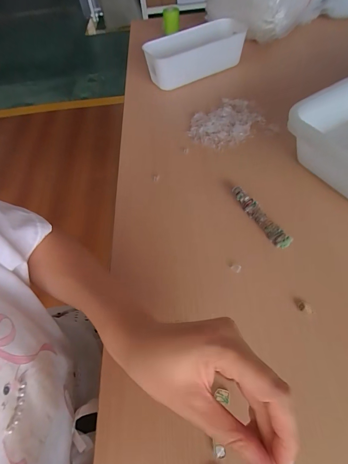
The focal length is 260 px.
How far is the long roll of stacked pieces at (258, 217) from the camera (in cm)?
36.1
